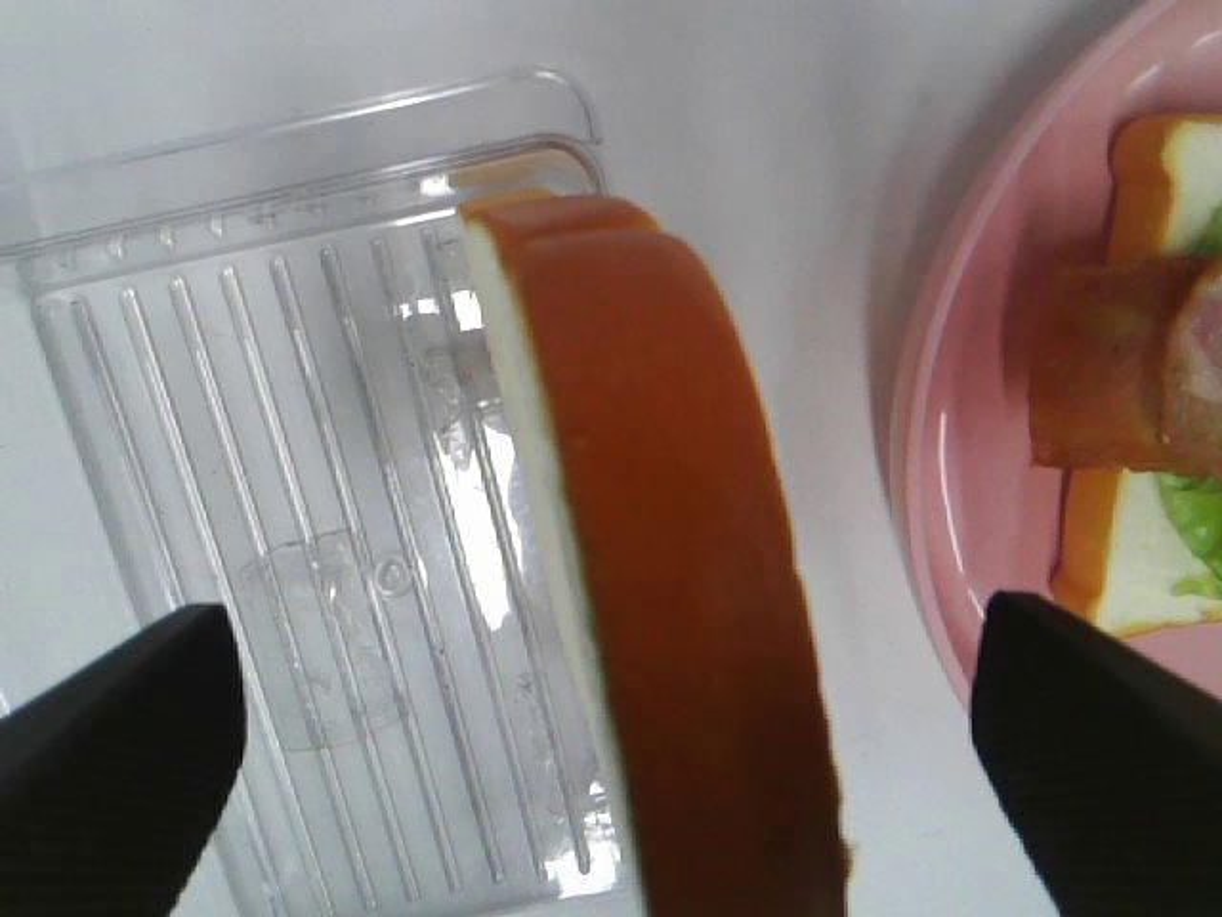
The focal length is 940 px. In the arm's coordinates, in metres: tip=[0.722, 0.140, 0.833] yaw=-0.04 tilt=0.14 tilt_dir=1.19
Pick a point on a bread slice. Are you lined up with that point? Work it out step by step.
Bread slice: pixel (634, 415)
Going straight down, the gripper lands at: (606, 664)
Error right in the picture ≈ 0.000 m
Error up in the picture ≈ 0.040 m
Picture right, in the arm's axes = (cos(yaw), sin(yaw)) = (cos(-0.04), sin(-0.04)) = (0.999, -0.040)
Picture up, in the arm's axes = (-sin(yaw), cos(yaw)) = (0.040, 0.999)
Move = error right · picture right + error up · picture up = 0.000 · (0.999, -0.040) + 0.040 · (0.040, 0.999) = (0.002, 0.040) m
New position = tip + move = (0.722, 0.140) + (0.002, 0.040) = (0.724, 0.180) m
Length of the move = √(0.002² + 0.040²) = 0.040 m
Lined up (within 0.02 m)? 0.040 ≥ 0.02, so no
